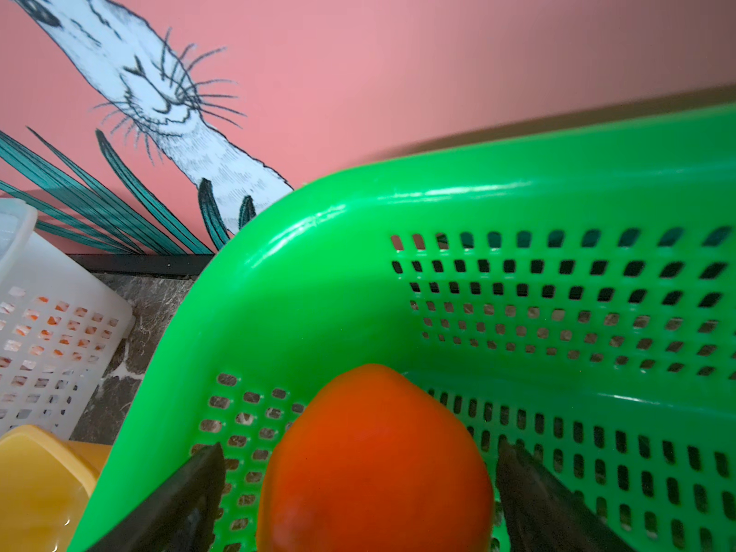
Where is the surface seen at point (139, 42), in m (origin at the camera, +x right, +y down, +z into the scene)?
(-0.100, -0.095, 0.133)

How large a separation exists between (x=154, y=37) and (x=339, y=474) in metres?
0.17

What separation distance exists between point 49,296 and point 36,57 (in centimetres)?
14.7

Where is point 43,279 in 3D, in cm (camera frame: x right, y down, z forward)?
(-23.1, 0.3, 21.1)

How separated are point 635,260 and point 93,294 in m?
0.34

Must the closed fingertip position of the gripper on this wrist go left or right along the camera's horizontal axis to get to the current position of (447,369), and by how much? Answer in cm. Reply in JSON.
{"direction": "right", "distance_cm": 4.1}

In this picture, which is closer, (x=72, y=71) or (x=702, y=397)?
(x=702, y=397)

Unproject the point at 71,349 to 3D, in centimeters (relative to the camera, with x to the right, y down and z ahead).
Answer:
(-23.3, 5.4, 23.3)

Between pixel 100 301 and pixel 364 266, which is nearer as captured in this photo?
pixel 364 266

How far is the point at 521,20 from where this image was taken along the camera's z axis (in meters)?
0.10

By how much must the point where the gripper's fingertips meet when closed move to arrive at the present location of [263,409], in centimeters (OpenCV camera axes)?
(-3.8, -0.5, 2.3)

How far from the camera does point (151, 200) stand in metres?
0.25

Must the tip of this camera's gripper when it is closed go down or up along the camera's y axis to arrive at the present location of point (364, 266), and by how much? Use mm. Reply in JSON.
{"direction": "up", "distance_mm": 56}

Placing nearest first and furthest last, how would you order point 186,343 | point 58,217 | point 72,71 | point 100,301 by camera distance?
point 186,343 → point 72,71 → point 100,301 → point 58,217

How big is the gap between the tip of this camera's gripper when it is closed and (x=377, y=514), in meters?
0.02

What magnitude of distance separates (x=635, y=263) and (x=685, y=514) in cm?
8.6

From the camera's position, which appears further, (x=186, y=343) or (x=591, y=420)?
(x=591, y=420)

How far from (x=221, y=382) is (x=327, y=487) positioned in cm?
5.3

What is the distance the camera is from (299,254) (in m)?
0.11

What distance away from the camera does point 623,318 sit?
9.7 cm

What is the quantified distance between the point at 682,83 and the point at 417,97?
8.3cm

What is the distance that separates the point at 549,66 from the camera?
106mm

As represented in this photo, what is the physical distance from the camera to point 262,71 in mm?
132

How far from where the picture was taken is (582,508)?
0.221 feet

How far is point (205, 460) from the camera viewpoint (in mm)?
82

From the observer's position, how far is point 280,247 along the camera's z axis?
0.348 feet

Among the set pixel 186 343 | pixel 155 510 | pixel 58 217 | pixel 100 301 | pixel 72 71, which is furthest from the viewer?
pixel 58 217
